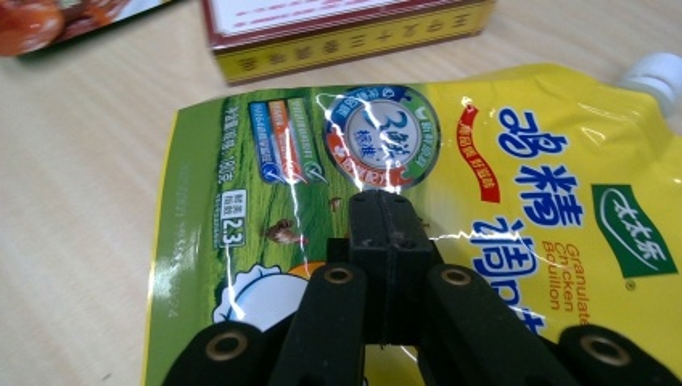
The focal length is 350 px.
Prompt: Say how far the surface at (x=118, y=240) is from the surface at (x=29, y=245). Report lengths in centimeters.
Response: 3.3

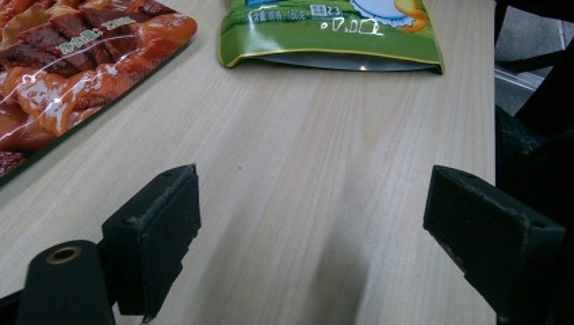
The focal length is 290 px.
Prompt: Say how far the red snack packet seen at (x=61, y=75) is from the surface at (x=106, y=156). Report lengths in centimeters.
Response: 4.6

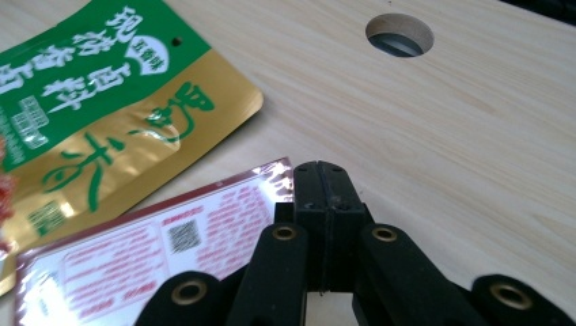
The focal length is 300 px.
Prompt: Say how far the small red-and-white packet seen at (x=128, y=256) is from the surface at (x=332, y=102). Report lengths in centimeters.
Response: 13.6

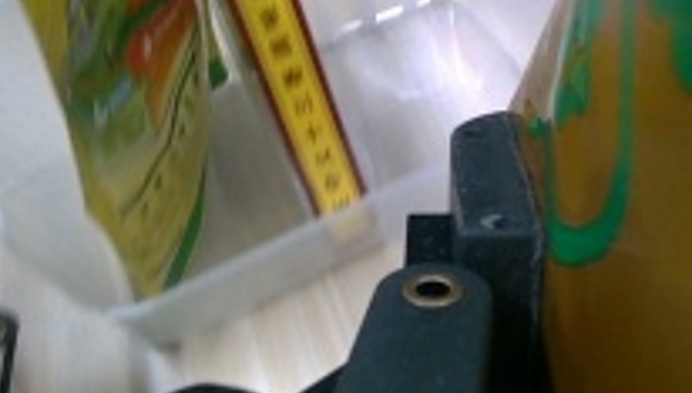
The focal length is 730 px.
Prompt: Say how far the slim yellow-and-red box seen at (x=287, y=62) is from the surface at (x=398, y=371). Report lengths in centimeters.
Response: 20.1

